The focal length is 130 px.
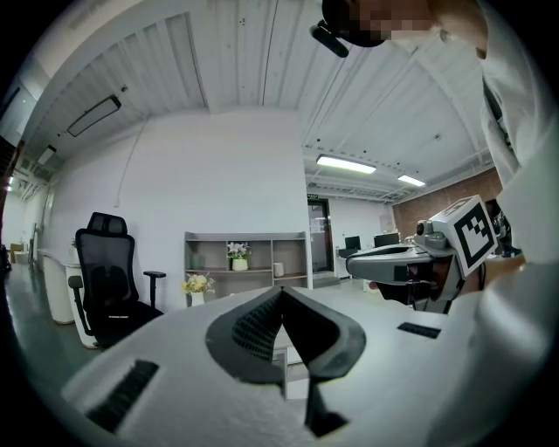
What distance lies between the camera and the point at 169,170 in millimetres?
1005

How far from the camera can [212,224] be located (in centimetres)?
99.3

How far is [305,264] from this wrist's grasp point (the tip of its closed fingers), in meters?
0.91

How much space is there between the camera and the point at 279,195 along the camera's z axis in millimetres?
1138

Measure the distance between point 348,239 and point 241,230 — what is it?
327.4cm

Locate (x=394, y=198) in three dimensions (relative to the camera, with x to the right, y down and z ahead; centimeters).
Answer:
(467.4, -97.2, 434.6)

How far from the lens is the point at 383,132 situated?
5.322ft

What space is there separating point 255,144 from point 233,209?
2.315 ft

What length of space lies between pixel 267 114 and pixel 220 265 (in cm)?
170.4

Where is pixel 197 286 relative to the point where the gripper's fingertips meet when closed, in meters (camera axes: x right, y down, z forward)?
(-0.476, 0.316, 0.529)

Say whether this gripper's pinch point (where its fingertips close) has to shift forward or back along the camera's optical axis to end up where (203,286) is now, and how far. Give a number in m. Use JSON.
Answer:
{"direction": "forward", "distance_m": 0.551}

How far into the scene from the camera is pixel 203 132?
1.14m

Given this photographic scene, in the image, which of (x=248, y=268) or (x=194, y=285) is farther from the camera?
(x=248, y=268)

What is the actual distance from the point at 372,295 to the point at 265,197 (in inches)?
115.34

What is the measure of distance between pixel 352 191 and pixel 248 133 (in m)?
3.88

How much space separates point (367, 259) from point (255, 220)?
0.97 m

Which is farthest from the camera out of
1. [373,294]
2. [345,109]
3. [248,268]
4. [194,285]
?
[373,294]

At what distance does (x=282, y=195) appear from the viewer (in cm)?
114.2

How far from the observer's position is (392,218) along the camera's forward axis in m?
4.57

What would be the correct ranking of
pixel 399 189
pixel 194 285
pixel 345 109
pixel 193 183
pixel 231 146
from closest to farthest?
pixel 194 285
pixel 193 183
pixel 231 146
pixel 345 109
pixel 399 189

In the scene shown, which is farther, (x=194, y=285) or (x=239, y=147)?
(x=239, y=147)

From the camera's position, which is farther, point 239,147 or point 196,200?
point 239,147

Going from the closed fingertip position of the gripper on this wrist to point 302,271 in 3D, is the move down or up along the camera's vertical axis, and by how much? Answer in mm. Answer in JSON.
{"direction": "down", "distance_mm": 335}

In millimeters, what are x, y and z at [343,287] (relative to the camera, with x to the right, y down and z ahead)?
(1671, 1713, 3048)

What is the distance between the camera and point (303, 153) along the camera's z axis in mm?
2256

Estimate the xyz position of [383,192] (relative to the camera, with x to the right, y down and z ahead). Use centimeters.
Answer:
(371.7, -107.0, 393.9)

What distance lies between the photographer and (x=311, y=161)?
255.7 cm
